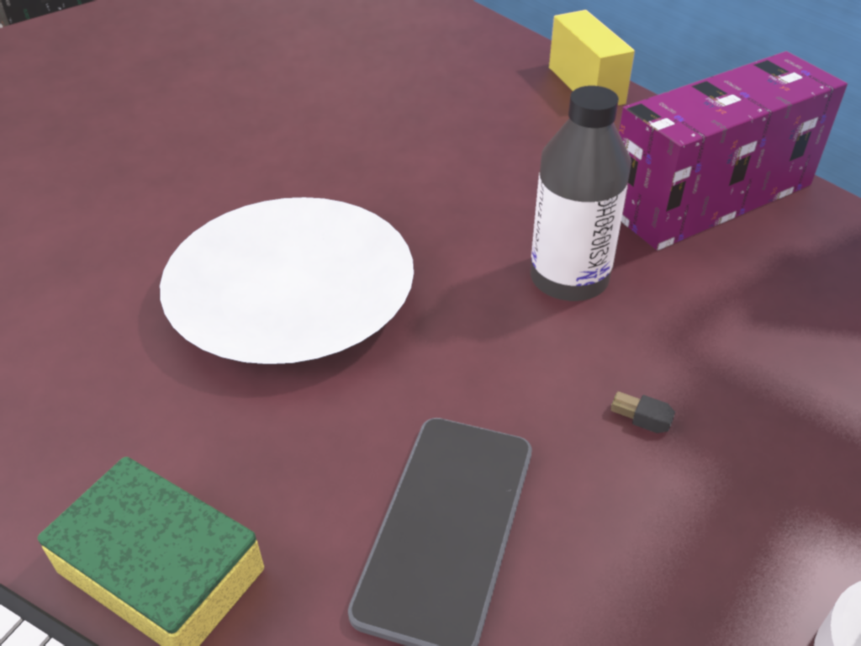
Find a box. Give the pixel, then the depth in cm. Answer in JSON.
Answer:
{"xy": [725, 145], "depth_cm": 62.1}

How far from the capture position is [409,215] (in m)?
0.694

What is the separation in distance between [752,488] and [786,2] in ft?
2.199

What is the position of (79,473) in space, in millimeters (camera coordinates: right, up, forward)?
(-210, -90, 514)

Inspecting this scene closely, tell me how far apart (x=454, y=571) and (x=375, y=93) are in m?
0.521

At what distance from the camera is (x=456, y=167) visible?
743mm

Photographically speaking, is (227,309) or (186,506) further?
(227,309)

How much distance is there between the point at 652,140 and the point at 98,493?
43.3 centimetres

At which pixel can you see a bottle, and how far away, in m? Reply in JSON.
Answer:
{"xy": [580, 199], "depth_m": 0.558}

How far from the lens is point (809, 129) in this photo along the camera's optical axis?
665 mm

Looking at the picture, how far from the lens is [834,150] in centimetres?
98.8

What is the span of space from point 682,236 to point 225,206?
366 millimetres

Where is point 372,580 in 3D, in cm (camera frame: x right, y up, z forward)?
(-3.1, -13.6, 45.4)

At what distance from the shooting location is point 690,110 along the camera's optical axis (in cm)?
62.7

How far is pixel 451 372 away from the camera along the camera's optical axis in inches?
22.49

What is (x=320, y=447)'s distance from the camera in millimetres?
527

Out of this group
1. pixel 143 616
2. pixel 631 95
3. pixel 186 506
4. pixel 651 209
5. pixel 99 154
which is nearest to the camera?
pixel 143 616

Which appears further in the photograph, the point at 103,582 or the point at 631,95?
the point at 631,95

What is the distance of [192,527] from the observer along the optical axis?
447 millimetres
